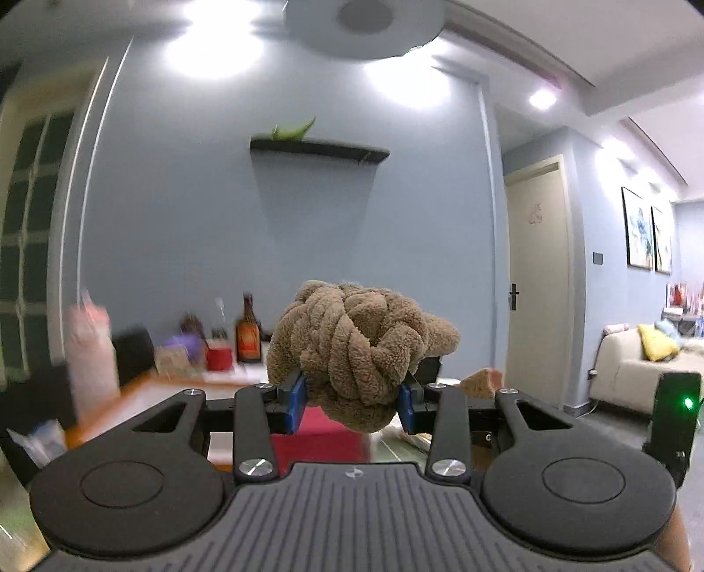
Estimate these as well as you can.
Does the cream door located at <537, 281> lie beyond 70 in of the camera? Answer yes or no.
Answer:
Yes.
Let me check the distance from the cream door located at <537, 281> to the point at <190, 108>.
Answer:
111.8 in.
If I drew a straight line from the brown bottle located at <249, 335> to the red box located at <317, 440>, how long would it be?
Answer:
32.6 in.
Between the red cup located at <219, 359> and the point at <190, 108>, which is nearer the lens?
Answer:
The red cup located at <219, 359>.
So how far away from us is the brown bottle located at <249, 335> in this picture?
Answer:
43.0 in.
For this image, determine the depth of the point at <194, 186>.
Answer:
46.5 in.
